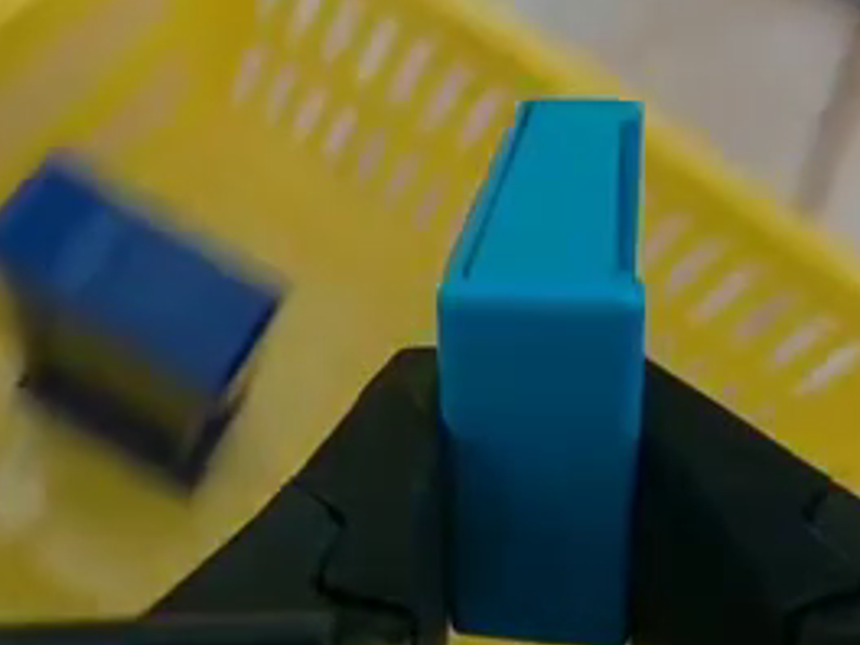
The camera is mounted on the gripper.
Turn the picture upside down. Is the dark blue block at 125,311 now to the left or right of the teal block at 545,356?
(a) right
(b) left
(a)
To separate the teal block at 545,356 from the dark blue block at 125,311 by inserting the gripper between them, on which side of the dark blue block at 125,311 does it enter in the image, left or right?
(a) right
(b) left
(a)
For which would a laser rangefinder at the camera measure a longer light flight time: the dark blue block at 125,311 or the teal block at 545,356?
(a) the teal block
(b) the dark blue block
(b)
If the teal block at 545,356 gets picked up only if it is not closer to the camera than the dark blue block at 125,311, does the teal block at 545,356 get picked up?
(a) no
(b) yes
(a)
